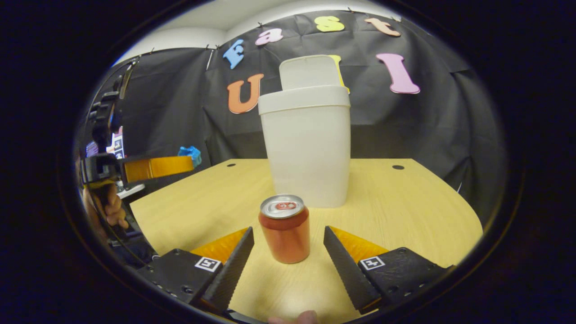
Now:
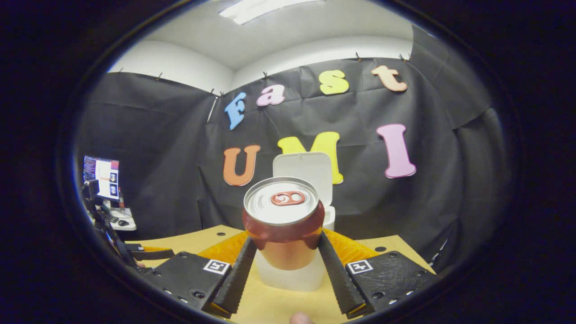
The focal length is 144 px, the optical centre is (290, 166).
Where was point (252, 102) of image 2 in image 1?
[251, 44]
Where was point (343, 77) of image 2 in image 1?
[338, 21]
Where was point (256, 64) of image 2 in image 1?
[248, 21]
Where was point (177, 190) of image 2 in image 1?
[184, 134]
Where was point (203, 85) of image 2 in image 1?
[197, 44]
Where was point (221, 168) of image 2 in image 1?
[226, 101]
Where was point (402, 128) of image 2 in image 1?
[400, 57]
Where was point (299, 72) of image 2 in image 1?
[294, 18]
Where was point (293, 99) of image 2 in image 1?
[291, 36]
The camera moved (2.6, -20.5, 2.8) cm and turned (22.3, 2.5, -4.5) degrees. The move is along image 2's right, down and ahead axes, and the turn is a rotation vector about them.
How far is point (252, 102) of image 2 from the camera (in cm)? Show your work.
Match in image 1: (251, 44)
Lens distortion: too large to triangulate
Depth by eye ~ 100.1 cm
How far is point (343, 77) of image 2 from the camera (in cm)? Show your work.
Match in image 1: (338, 21)
Lens distortion: too large to triangulate
Depth by eye ~ 73.0 cm
